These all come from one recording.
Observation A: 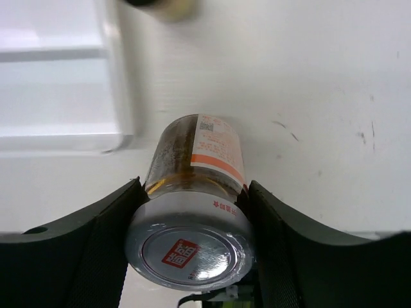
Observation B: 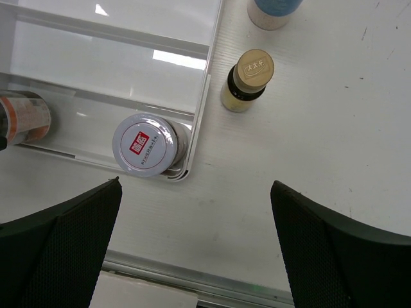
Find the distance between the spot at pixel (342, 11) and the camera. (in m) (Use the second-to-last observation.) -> 0.207 metres
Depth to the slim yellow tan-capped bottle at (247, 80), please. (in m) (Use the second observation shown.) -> 0.186 metres
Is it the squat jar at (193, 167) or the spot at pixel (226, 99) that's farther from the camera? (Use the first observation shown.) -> the spot at pixel (226, 99)
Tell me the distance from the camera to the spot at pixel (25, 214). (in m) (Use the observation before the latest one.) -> 0.310 metres
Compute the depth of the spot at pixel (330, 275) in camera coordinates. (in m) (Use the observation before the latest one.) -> 0.055 metres
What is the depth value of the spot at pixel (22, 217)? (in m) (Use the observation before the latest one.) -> 0.312 metres
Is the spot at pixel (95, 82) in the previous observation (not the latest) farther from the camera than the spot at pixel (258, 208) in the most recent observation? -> no
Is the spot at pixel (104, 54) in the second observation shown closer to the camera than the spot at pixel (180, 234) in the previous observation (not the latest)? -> no
